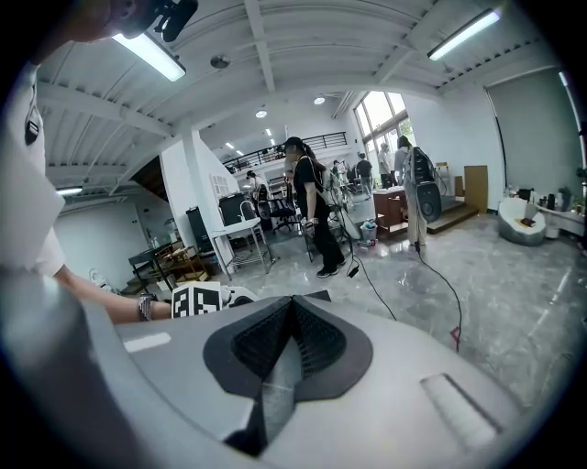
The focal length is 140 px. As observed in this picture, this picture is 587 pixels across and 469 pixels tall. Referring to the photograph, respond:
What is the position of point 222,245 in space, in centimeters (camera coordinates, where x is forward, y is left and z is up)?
(219.0, 119.3, -26.3)

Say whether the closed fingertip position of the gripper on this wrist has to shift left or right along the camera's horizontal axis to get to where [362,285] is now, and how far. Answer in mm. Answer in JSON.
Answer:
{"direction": "right", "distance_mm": 762}

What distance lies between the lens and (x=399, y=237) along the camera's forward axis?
1.968 meters

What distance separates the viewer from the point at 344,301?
1240 mm

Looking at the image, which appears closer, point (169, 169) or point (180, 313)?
point (180, 313)

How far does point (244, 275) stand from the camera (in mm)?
2209

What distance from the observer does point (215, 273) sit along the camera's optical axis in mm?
2408

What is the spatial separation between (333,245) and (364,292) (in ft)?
2.030

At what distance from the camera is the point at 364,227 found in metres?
2.092

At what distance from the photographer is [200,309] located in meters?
0.172

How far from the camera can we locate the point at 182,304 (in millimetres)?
169

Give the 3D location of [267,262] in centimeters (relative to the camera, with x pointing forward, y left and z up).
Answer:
(242.4, 46.1, -59.1)

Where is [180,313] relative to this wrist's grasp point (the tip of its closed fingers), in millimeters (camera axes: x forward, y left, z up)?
(53, 168, -78)

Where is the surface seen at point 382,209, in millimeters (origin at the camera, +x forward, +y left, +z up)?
(2054, -1466, 333)

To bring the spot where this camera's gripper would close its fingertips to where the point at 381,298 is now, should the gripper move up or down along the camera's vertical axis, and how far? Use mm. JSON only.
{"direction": "down", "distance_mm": 604}

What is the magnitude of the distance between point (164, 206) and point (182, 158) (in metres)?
2.175

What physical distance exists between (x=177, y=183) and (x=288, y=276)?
289.6 centimetres

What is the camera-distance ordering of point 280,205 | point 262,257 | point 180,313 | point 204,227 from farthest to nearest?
point 280,205
point 204,227
point 262,257
point 180,313

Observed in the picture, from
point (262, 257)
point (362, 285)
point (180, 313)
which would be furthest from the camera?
point (262, 257)

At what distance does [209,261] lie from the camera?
233.2cm

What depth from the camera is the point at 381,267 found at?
60.00 inches

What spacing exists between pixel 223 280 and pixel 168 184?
2203mm

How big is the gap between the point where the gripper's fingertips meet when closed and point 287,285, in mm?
1760

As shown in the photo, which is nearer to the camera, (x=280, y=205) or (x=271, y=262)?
(x=271, y=262)

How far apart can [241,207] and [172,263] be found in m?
1.911

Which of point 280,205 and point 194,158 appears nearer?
point 194,158

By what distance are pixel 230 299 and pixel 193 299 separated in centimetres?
9.0
